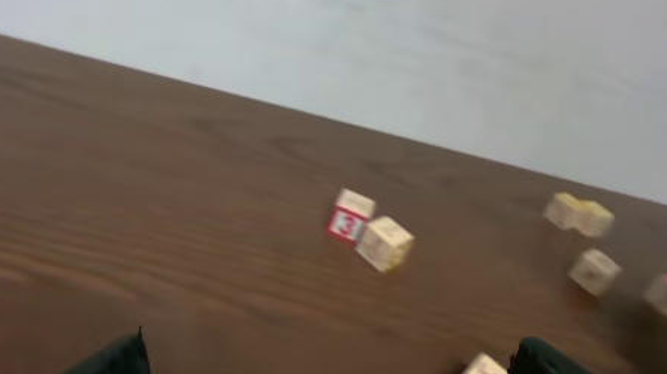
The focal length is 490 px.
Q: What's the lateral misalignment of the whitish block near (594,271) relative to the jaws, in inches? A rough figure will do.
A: 10 in right
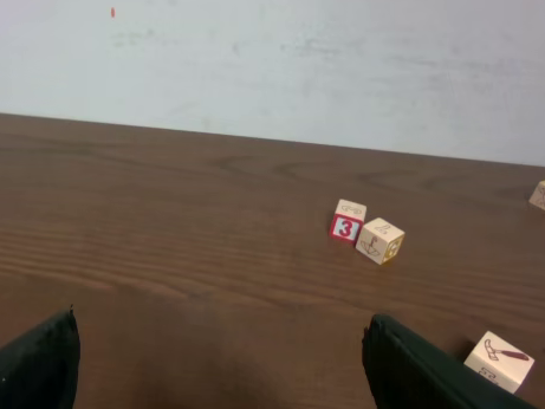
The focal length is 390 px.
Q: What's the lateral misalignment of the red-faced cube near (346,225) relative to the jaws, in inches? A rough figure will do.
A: 5 in right
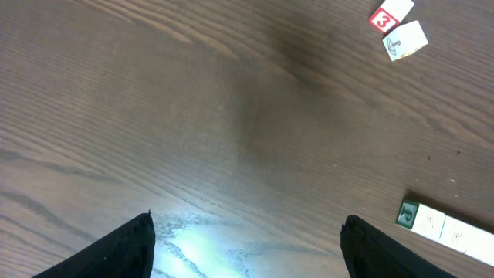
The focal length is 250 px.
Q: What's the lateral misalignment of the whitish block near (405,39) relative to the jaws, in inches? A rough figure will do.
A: 7 in right
